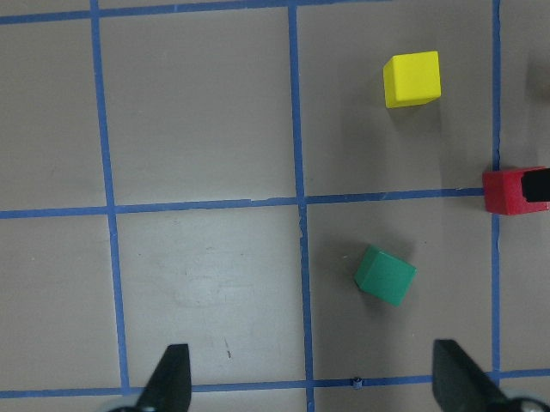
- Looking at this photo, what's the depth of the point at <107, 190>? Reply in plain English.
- It's about 50.1 centimeters away.
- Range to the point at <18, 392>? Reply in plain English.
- It's 52.4 centimeters away.
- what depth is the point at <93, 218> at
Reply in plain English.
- About 50.4 centimeters from the camera.
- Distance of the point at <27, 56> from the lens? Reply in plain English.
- 48.8 centimeters or so.
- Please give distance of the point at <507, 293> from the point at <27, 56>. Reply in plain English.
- ~66.9 centimeters
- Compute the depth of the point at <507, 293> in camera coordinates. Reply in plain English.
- The depth is 50.4 centimeters.
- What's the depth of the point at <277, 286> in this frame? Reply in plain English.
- That's 50.7 centimeters.
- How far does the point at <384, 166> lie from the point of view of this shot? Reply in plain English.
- The depth is 49.3 centimeters.
